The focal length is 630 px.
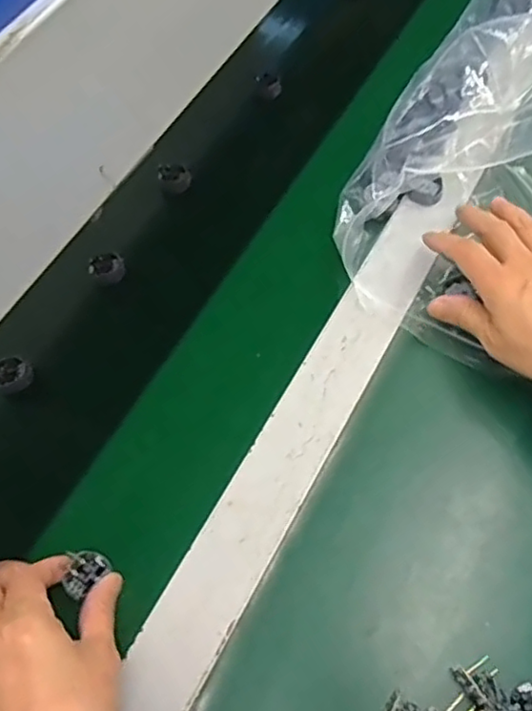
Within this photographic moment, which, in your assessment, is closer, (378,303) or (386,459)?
(386,459)

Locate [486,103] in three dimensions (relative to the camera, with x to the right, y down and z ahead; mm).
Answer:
(166, -189, 472)

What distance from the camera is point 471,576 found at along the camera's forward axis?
1.222 feet

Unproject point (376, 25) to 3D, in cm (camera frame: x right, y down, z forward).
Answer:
(12.4, -37.0, 71.2)

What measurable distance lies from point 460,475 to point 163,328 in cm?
42.5

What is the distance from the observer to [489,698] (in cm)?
32.2

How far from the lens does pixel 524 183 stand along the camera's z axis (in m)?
0.495

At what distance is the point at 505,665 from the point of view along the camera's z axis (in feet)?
1.142

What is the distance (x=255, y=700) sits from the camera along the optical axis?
35.1cm

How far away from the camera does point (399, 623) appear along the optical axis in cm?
36.8

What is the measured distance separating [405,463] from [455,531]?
51 millimetres

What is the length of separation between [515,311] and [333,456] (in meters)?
0.146

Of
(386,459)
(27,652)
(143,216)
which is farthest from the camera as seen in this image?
(143,216)

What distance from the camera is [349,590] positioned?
0.378 meters

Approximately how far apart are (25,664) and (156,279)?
0.480 m

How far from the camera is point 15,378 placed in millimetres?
474

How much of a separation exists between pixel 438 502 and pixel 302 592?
0.101 meters

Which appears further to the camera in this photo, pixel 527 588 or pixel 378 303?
pixel 378 303

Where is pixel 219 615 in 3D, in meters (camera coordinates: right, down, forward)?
(-0.027, 0.154, 0.371)

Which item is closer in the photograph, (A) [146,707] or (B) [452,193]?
(A) [146,707]

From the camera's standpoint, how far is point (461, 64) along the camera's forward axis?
1.798ft

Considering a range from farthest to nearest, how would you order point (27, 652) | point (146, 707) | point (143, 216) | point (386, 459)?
point (143, 216) > point (386, 459) > point (146, 707) > point (27, 652)

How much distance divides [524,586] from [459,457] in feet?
0.274
